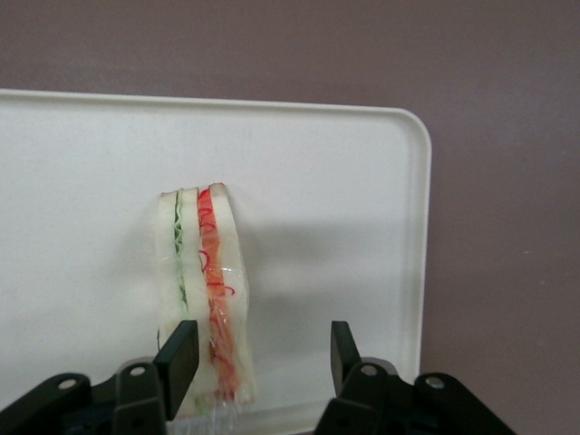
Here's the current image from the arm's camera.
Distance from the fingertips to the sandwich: 6.0 centimetres.
